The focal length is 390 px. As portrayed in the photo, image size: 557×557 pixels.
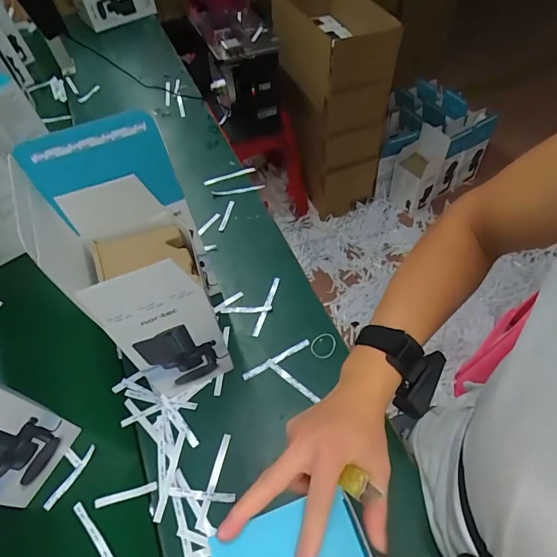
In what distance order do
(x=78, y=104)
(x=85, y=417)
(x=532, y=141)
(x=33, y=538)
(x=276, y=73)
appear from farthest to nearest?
(x=532, y=141)
(x=276, y=73)
(x=78, y=104)
(x=85, y=417)
(x=33, y=538)

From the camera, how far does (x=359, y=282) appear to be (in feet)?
5.08

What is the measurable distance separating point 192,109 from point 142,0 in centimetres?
62.6

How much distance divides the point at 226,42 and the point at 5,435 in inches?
45.56

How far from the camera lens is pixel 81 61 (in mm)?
1211

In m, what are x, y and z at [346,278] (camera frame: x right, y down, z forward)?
(0.276, 0.000, 1.556)

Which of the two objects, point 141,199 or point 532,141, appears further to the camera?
point 532,141

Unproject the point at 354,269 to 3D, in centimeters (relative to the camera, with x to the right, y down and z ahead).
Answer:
(31.0, -3.6, 157.5)

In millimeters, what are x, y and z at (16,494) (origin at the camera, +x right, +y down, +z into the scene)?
(-343, 284, 536)

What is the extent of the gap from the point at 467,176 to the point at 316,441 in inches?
67.47

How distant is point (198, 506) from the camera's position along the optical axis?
531 mm

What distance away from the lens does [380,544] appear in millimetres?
307

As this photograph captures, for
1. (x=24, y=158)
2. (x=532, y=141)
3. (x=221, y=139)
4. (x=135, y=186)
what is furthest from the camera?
(x=532, y=141)

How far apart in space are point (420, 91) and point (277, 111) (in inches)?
27.95

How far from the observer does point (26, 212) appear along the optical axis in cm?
36.7

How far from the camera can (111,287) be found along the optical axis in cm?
39.2

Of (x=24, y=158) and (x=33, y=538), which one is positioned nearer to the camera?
(x=24, y=158)

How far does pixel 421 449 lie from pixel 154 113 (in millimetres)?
1002

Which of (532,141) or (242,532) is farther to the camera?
(532,141)

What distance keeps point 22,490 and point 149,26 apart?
4.604 feet

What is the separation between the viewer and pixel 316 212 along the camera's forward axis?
1.74 meters

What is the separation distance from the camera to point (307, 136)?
1.55 meters

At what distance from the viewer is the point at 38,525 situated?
0.55 meters
